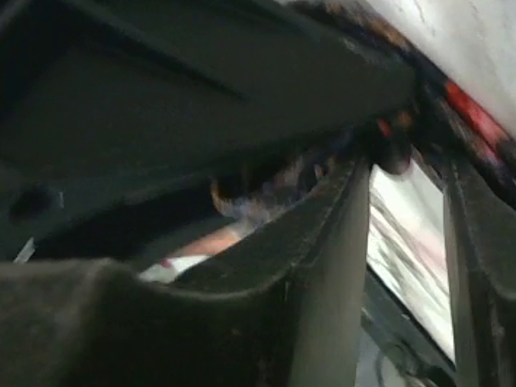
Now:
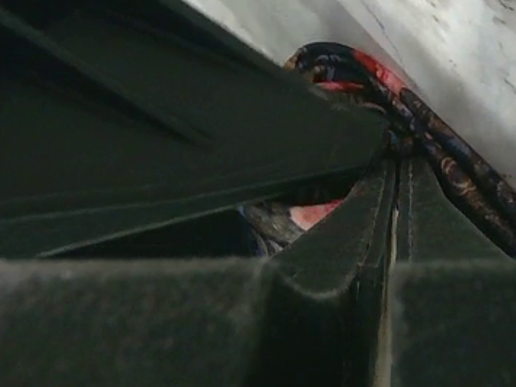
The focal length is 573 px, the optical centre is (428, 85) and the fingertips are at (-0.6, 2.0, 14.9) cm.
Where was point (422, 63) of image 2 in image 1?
[440, 8]
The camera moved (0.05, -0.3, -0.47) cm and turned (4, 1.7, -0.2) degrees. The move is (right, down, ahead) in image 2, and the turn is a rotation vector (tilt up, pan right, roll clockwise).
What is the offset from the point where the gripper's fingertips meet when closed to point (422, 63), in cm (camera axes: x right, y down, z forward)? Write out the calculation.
In image 1: (440, 8)
Lens distortion: small
Corrected for the turn = (440, 8) rotated by (-4, -1.7, 0.2) degrees = (423, 48)
Shift in y = 48 − 63 = -15 px
Pixels from centre = 48 − 85 = -37 px
Depth = (focal length × move down − pixels from centre × move ahead) ÷ shift = (573 × (-0.3) − (-37) × (-0.47)) ÷ (-15) = (-171.9 − 17.39) ÷ (-15) = -189.29 ÷ (-15) = 12.6 cm
Right of the camera = (x − centre x) × depth ÷ focal length = (422 − 428) × 12.6 ÷ 573 = -0.1 cm
Down from the camera = (y − centre y) × depth ÷ focal length = (63 − 85) × 12.6 ÷ 573 = -0.5 cm
From the fingertips = (right, down, depth) − fingertips = (-0.1, -0.5, 12.6) − (-0.6, 2.0, 14.9) = (0.5, -2.5, -2.3) cm
If I closed now, would that point be between the fingertips? no
